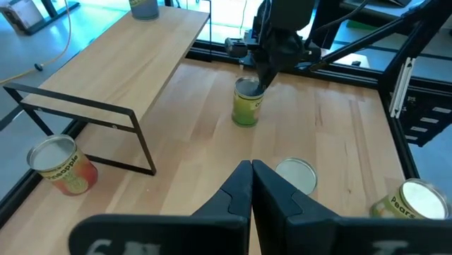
**Suppose the image is rotated 180 degrees. Which of the green can at pixel <248, 93> or the orange can at pixel <57, 159> would end up nearer the top edge?
[a] the orange can [b] the green can**
a

**Would a block dropped immediately to the image-left of the orange can at pixel <57, 159> crowd the space between the orange can at pixel <57, 159> and the green can at pixel <248, 93>?
[a] yes [b] no**
b

**Tap the green can at pixel <248, 93> on its side nearest the orange can at pixel <57, 159>. Does it scoot left or right as the camera sees it?
[a] left [b] right**
b

**In standard image coordinates, where y grows downward, which of the green can at pixel <248, 93> or the orange can at pixel <57, 159> has the larger y value?
[a] the green can [b] the orange can**
b

